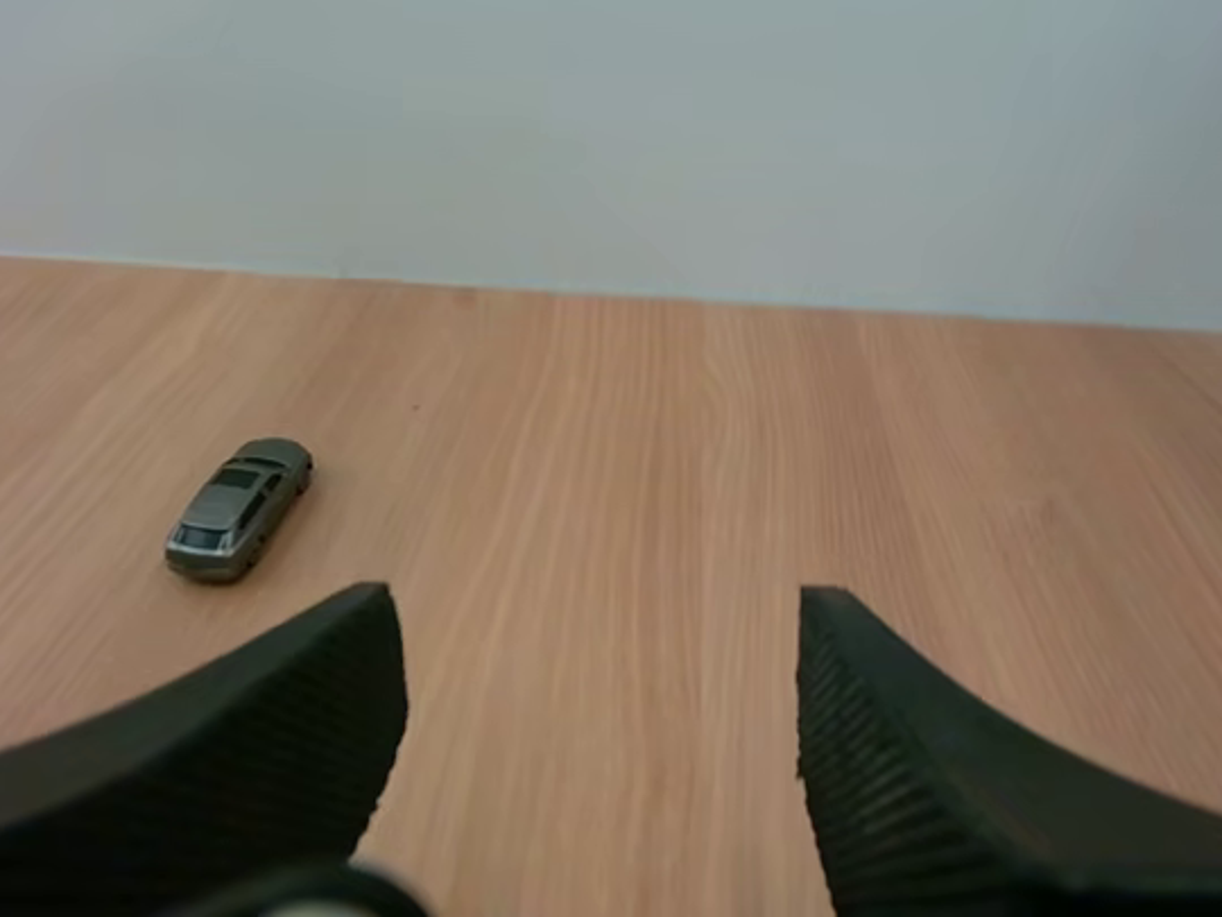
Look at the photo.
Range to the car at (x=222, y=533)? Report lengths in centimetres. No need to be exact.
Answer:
29
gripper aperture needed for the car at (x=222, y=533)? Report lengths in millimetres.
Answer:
27
